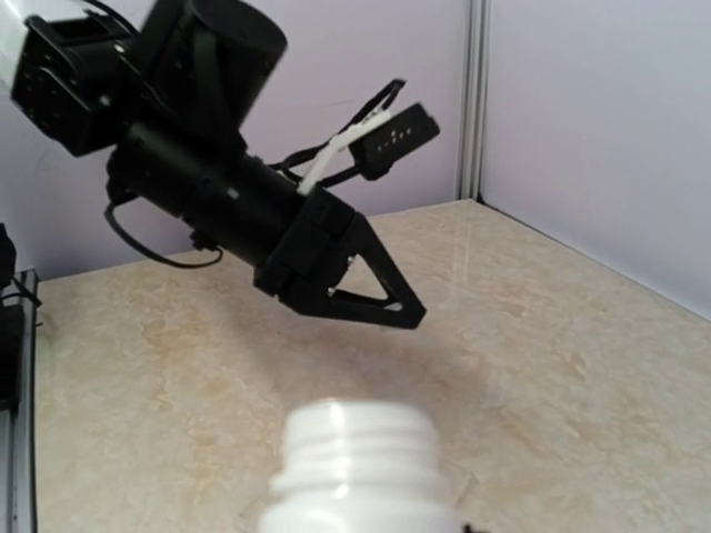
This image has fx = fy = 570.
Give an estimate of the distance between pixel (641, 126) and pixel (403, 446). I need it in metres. about 0.727 m
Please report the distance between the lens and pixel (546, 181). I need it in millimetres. about 857 mm
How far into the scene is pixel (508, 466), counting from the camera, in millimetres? about 418 mm
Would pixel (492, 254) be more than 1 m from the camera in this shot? nope
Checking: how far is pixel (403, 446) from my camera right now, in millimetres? about 83 mm
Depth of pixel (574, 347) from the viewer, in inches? about 22.3 in
